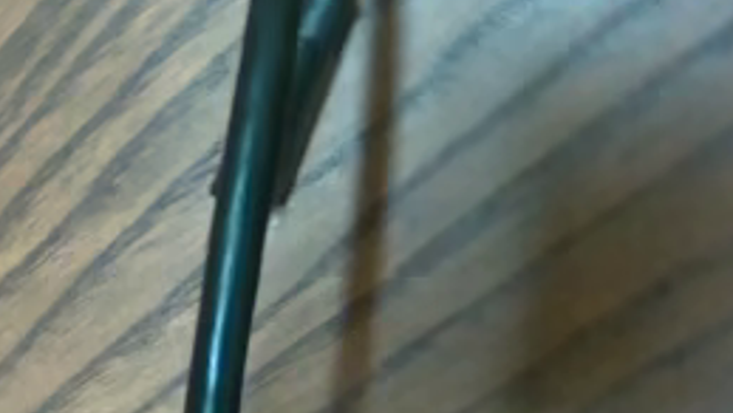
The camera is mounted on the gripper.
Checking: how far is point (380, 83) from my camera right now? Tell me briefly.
Maybe 12.4 centimetres.
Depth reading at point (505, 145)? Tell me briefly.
12.1 centimetres from the camera.
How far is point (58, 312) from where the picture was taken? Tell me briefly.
Point (58, 312) sits about 13.6 centimetres away.
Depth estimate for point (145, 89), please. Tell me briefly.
The camera is 13.1 centimetres from point (145, 89).
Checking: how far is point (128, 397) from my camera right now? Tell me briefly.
The camera is 13.5 centimetres from point (128, 397).
